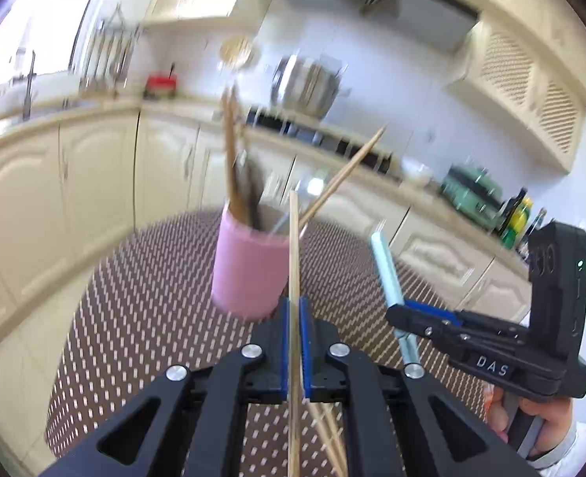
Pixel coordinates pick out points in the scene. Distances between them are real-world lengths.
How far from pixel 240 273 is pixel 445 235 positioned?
75.0 centimetres

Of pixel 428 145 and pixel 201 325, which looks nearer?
pixel 201 325

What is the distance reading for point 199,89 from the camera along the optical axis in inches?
51.56

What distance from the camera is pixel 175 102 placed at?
103.3cm

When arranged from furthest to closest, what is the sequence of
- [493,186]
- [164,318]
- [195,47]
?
[195,47], [493,186], [164,318]

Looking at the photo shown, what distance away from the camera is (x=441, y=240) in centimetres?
71.7

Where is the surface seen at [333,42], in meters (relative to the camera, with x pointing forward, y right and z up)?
(0.969, 0.216, 1.050)

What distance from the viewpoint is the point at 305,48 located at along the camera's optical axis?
40.53 inches

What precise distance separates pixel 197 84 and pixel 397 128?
1286mm

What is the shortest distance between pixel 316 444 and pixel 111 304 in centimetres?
24.6

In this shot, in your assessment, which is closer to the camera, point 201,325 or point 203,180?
point 201,325

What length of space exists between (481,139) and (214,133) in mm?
1315

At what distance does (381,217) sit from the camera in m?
0.754

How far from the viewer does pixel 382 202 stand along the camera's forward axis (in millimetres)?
733

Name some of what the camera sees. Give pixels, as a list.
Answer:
- wooden chopstick (294, 250)

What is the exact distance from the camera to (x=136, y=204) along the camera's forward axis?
1.113 metres

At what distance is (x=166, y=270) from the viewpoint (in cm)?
27.0

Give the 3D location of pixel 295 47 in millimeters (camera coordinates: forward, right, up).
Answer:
(1041, 15, 1063)
